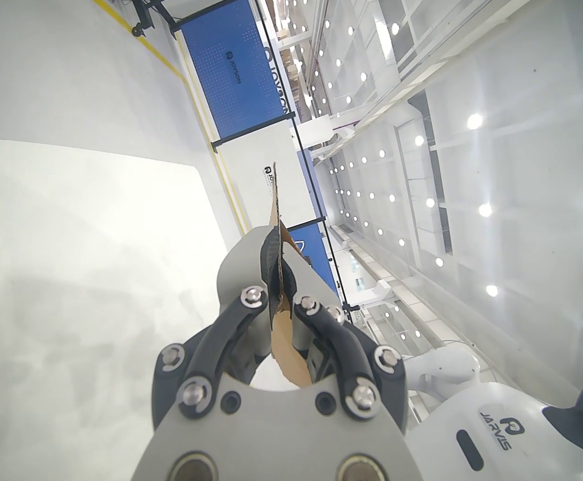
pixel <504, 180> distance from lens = 3.45 meters.
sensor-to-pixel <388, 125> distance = 5.49 meters.
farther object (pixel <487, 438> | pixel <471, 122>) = Pixel <471, 122>.
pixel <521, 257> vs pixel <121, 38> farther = Pixel <521, 257>.
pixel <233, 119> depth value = 2.95 meters.
